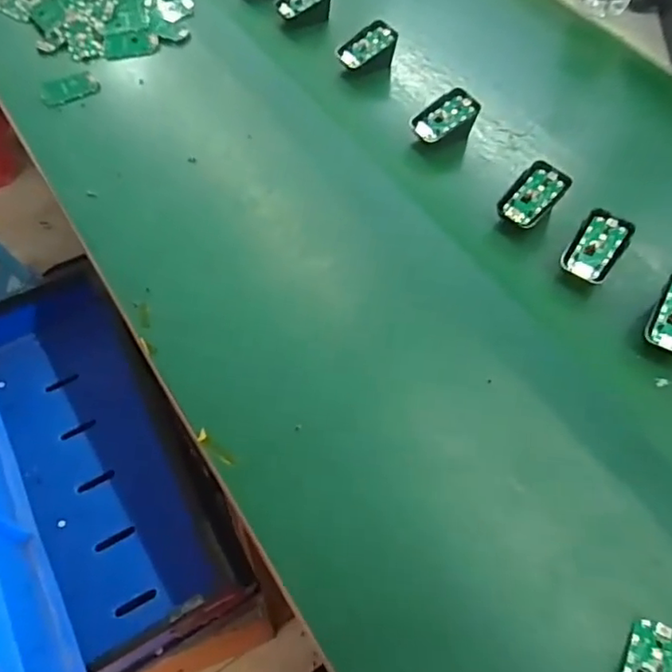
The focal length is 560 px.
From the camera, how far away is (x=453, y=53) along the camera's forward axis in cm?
147.8

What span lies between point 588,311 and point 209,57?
1.749 feet

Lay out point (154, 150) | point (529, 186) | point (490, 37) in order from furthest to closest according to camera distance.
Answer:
point (490, 37) → point (154, 150) → point (529, 186)

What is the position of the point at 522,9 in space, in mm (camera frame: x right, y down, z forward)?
(422, -739, 1272)

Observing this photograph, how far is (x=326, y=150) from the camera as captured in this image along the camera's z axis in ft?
2.122

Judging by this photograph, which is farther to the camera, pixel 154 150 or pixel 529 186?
pixel 154 150

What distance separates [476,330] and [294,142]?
30.0cm

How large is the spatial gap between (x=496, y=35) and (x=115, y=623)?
4.623ft

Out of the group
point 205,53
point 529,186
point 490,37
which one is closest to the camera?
point 529,186

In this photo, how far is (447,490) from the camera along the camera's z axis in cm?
57.2

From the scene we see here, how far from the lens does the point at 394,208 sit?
637 millimetres

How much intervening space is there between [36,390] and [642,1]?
0.954 metres

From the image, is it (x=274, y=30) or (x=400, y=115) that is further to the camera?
(x=274, y=30)

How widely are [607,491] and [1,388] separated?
0.690 metres

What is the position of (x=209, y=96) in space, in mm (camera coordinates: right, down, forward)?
(-149, -280, 659)

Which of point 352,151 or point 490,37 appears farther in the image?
point 490,37

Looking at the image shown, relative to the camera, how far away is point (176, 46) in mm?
692

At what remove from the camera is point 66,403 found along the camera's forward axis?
70.5 cm

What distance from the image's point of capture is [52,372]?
0.727 m

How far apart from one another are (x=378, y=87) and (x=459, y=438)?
426mm

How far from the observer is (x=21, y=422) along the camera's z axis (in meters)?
0.689

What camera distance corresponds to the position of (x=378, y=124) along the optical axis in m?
0.650

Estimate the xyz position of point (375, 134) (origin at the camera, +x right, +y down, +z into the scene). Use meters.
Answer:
(0.045, -0.230, 0.645)
